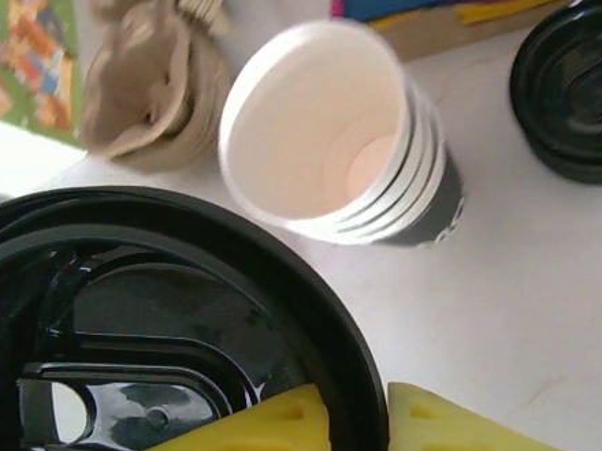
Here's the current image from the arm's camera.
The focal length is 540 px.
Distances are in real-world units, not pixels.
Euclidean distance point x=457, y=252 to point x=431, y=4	15.0 centimeters.
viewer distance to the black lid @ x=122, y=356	10.4 centimeters.
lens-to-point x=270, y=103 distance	24.7 centimeters.
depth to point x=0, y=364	10.1 centimeters.
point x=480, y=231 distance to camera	33.1 centimeters.
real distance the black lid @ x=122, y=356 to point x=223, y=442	3.9 centimeters.
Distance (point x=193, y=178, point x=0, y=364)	36.5 centimeters.
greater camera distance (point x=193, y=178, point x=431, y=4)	Point x=193, y=178.
